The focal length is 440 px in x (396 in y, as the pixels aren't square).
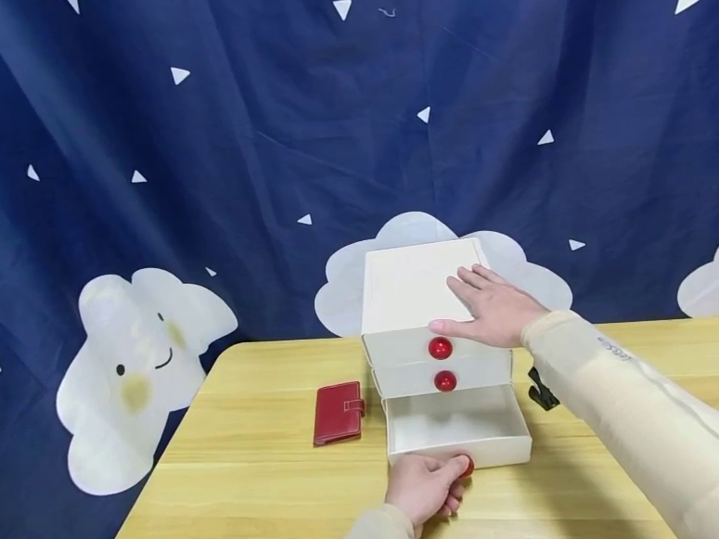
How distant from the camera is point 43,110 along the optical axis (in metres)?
0.626

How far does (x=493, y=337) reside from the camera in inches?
18.36

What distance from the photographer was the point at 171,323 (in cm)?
78.9

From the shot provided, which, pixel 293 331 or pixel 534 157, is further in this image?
pixel 293 331

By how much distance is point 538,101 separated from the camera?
0.549 metres

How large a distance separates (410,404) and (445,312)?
0.231 m

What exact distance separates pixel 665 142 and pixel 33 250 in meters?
0.813

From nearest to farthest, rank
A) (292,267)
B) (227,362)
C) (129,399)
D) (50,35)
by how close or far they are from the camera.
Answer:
(50,35) < (129,399) < (292,267) < (227,362)

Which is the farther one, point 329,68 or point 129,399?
point 129,399

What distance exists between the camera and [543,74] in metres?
0.526

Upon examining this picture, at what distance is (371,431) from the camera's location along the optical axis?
0.658 meters

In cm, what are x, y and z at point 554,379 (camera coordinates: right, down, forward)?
(18.5, 11.7, 39.8)

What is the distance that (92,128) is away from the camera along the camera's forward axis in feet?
2.139

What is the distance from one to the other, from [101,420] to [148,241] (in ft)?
1.012

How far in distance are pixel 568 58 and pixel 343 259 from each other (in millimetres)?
471

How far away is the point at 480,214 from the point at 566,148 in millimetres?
159

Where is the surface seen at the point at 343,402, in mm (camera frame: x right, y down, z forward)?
(-24, 232, 687)

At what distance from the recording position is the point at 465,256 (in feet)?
2.043

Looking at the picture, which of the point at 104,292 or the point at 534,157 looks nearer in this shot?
the point at 534,157

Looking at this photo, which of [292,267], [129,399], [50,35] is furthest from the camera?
[292,267]

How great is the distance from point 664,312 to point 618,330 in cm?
8.1

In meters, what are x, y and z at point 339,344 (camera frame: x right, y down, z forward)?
(-0.036, 0.159, 0.835)

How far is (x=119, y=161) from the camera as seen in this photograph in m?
0.694
